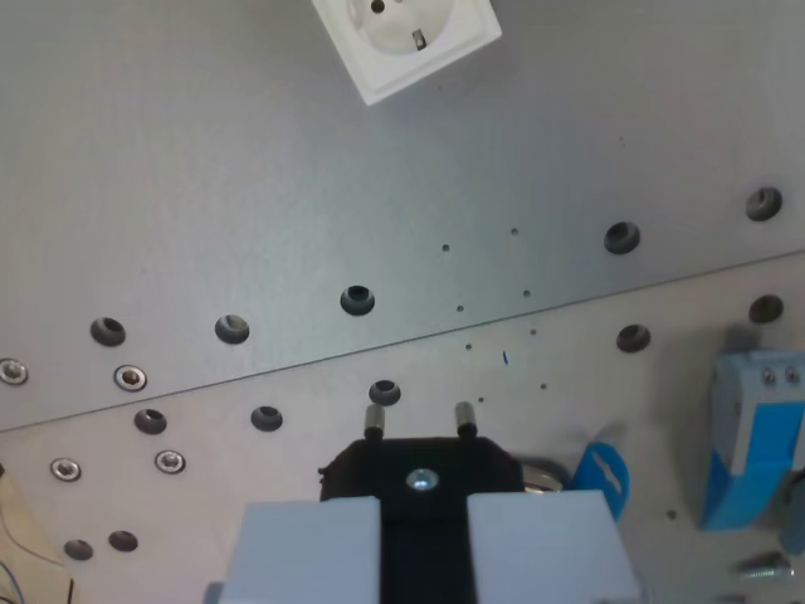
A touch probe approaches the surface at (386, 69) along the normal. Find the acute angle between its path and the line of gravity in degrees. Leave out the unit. 2
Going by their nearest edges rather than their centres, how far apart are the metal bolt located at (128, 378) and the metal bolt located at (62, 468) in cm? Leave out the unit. 6.4
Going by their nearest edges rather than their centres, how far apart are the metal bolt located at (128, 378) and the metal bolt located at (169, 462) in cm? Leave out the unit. 4.5
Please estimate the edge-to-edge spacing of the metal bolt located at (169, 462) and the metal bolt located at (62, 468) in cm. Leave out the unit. 4.4
